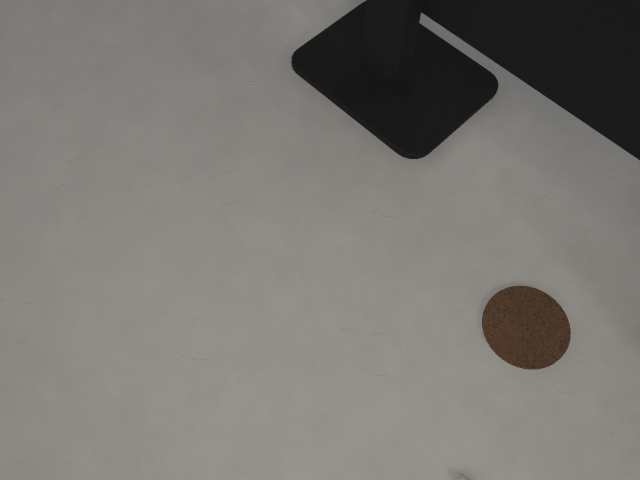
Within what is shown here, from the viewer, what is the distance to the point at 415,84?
72.8cm

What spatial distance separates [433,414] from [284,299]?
0.598 feet

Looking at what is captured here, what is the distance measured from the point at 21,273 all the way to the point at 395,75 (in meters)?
0.462

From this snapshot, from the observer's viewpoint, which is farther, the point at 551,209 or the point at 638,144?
the point at 551,209

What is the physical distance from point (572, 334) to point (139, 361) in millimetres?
426

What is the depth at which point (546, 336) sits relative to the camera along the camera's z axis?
588 millimetres

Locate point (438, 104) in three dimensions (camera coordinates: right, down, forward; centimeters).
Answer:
(14.1, -16.2, 71.4)

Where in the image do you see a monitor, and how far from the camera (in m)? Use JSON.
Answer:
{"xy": [454, 86], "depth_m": 0.727}

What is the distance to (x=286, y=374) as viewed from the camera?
57.5cm

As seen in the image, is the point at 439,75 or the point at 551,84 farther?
the point at 439,75

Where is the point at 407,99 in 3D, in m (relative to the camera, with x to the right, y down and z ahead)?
(0.105, -0.168, 0.717)

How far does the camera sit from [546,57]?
549 mm

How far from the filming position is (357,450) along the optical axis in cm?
54.3

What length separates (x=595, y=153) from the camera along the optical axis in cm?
69.4

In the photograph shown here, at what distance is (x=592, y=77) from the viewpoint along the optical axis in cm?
52.6

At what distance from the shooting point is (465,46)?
770mm

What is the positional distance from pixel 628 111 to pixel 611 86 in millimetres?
27

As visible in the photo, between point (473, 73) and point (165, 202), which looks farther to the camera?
point (473, 73)
